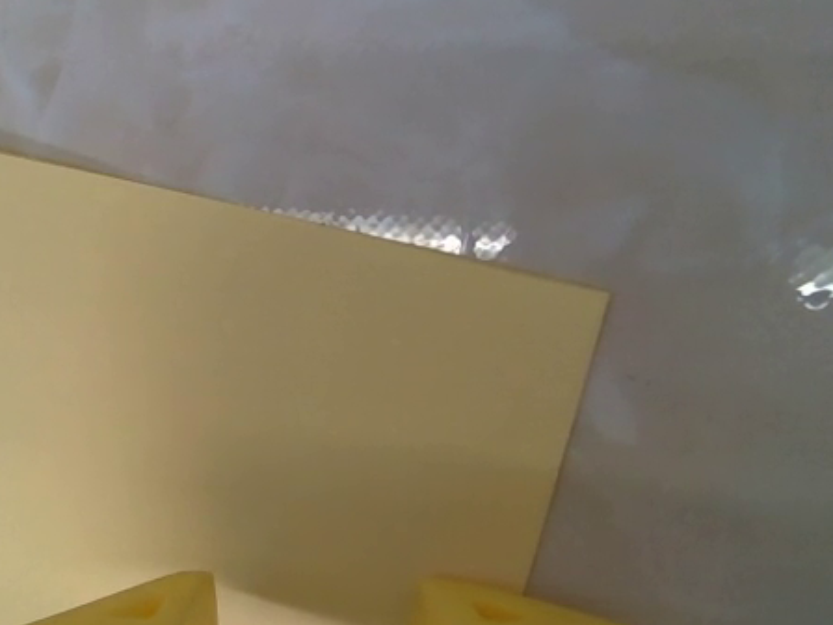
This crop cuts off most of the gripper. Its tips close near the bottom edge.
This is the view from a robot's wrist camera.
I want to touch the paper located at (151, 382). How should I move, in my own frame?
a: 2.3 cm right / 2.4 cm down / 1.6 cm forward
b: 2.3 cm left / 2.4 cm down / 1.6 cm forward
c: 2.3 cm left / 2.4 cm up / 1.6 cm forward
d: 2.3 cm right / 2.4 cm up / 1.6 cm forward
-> c
